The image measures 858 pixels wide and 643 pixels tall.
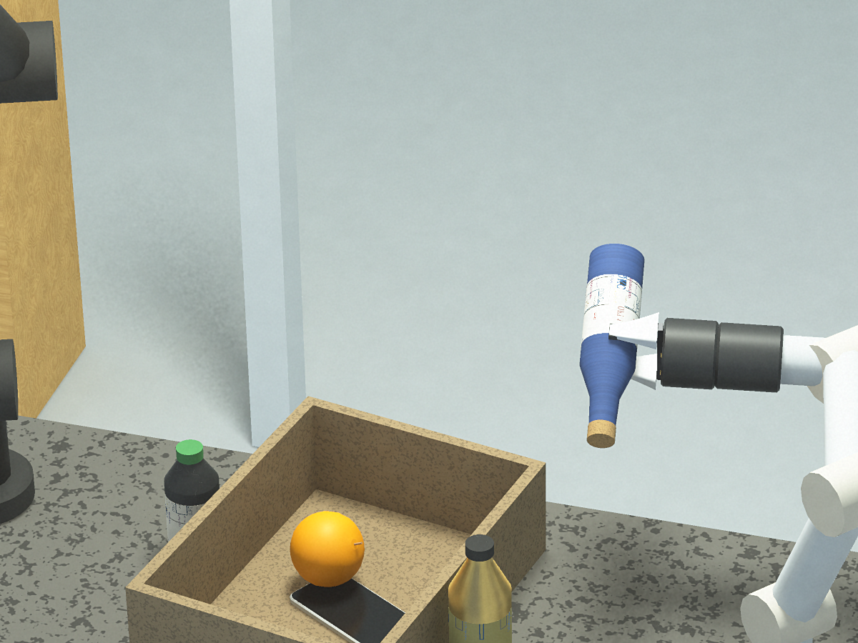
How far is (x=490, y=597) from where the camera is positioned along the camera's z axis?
3.787m

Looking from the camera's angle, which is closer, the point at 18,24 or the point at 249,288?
the point at 18,24

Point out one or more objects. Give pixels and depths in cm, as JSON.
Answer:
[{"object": "bottle", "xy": [480, 597], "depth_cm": 378.5}]

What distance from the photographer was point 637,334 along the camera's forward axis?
3867 mm

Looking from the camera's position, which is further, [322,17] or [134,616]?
[322,17]

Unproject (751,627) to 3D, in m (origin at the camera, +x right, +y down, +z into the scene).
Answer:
(0.332, 0.316, 3.773)

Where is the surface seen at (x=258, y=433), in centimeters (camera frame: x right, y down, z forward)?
(-26.1, 17.1, 559.7)

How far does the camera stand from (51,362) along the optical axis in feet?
18.754

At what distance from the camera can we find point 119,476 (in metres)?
4.234

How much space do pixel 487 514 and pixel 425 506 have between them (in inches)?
3.15

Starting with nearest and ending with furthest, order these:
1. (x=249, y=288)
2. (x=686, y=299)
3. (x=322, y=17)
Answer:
(x=249, y=288)
(x=686, y=299)
(x=322, y=17)

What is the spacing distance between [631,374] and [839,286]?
2.140 meters

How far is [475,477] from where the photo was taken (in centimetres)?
407.8

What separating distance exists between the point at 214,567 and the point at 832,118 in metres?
2.682

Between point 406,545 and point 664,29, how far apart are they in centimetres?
276.9

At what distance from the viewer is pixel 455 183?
627.0 centimetres

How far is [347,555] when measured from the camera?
399.0 cm

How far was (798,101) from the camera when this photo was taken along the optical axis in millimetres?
6493
